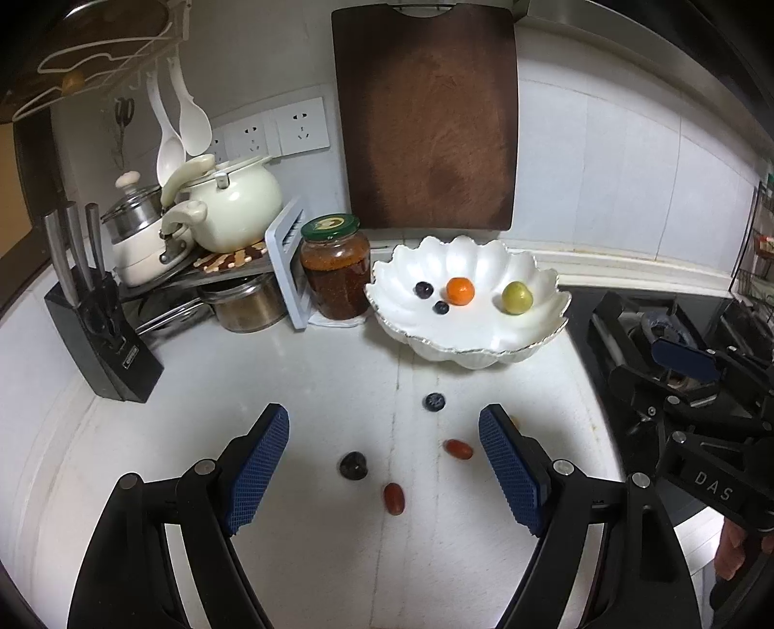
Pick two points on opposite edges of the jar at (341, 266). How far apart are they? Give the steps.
True size ≈ 9.3 cm
Endpoints: (304, 268), (370, 266)
Apparent size = sqrt((370 - 304)^2 + (268 - 266)^2) = 66 px
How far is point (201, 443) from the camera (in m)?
0.303
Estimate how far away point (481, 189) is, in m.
0.412
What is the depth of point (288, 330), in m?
0.455
